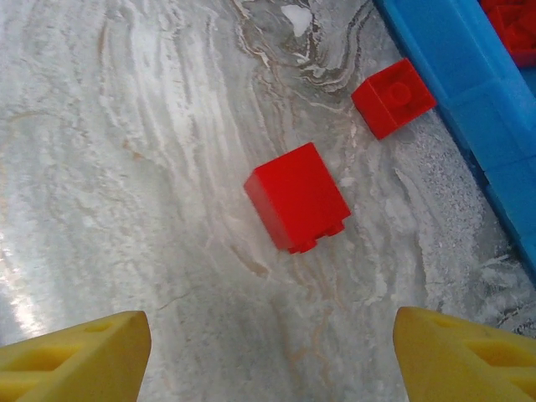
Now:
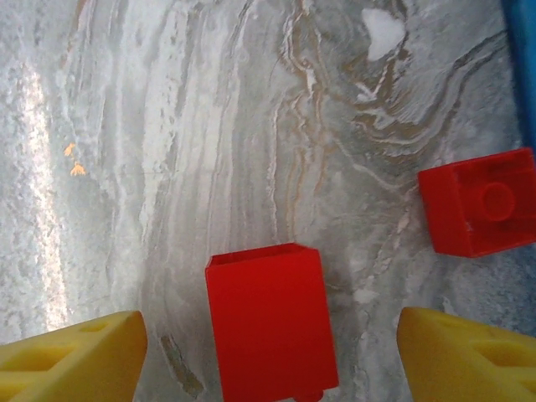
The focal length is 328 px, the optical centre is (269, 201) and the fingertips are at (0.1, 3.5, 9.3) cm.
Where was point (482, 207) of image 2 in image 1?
[393, 99]
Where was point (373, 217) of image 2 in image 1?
[334, 131]
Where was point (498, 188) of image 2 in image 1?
[398, 85]
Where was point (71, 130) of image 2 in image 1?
[123, 132]
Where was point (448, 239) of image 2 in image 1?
[382, 125]
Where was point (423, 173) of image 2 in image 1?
[353, 94]
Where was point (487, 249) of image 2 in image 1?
[405, 121]
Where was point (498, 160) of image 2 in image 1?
[392, 70]
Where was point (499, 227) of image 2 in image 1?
[407, 108]
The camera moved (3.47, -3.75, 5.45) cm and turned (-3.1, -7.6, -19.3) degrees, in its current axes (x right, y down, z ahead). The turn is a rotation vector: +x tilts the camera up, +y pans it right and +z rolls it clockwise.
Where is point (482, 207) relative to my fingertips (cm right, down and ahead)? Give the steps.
In image 1: (393, 99)
Lens distortion: small
Without the rotation = (393, 99) rotated by (3.1, 7.6, 19.3) degrees = (480, 130)
Parallax in y = 130 - 207 = -77 px
Pixels from centre = 130 - 201 = -71 px
Depth = (focal length * move down - pixels from centre * move ahead) / parallax = (328 * (-3.75) - (-71) * 5.45) / (-77) = (-1230 - (-386.95)) / (-77) = -843.05 / (-77) = 10.9 cm
Right of the camera = (x - centre x) * depth / focal length = (482 - 269) * 10.9 / 328 = 7.1 cm
Down from the camera = (y - centre y) * depth / focal length = (207 - 201) * 10.9 / 328 = 0.2 cm
Offset = (right, down, depth) - fingertips = (7.1, 0.2, 10.9) - (0.1, 3.5, 9.3) = (7.0, -3.3, 1.6) cm
Is that point where the fingertips would close? no
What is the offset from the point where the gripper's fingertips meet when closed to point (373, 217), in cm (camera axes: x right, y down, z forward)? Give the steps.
In image 1: (334, 131)
Lens distortion: small
Without the rotation = (334, 131) rotated by (3.1, 7.6, 19.3) degrees = (405, 144)
Parallax in y = 144 - 217 = -73 px
Pixels from centre = 144 - 201 = -57 px
Depth = (focal length * move down - pixels from centre * move ahead) / parallax = (328 * (-3.75) - (-57) * 5.45) / (-73) = (-1230 - (-310.65)) / (-73) = -919.35 / (-73) = 12.6 cm
Right of the camera = (x - centre x) * depth / focal length = (373 - 269) * 12.6 / 328 = 4.0 cm
Down from the camera = (y - centre y) * depth / focal length = (217 - 201) * 12.6 / 328 = 0.6 cm
Offset = (right, down, depth) - fingertips = (4.0, 0.6, 12.6) - (0.1, 3.5, 9.3) = (3.9, -2.9, 3.3) cm
Is that point where the fingertips would close? no
